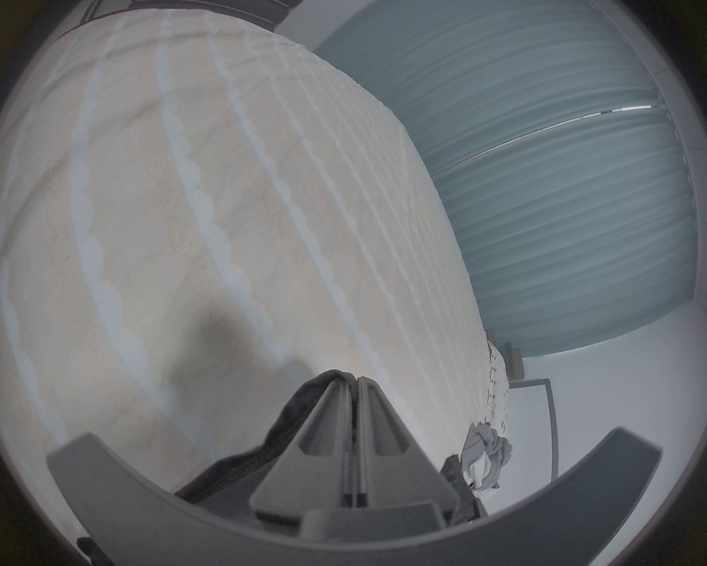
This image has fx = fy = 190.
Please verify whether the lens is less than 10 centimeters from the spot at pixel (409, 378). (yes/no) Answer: no
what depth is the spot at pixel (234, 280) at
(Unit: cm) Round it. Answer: 12 centimeters from the camera.
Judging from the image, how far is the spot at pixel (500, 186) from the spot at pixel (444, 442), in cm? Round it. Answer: They're about 141 centimeters apart.
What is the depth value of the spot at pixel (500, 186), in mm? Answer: The spot at pixel (500, 186) sits about 974 millimeters away.
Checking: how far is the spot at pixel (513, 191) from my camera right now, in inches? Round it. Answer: That's 37 inches.
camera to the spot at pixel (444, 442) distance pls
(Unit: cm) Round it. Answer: Roughly 31 centimeters.
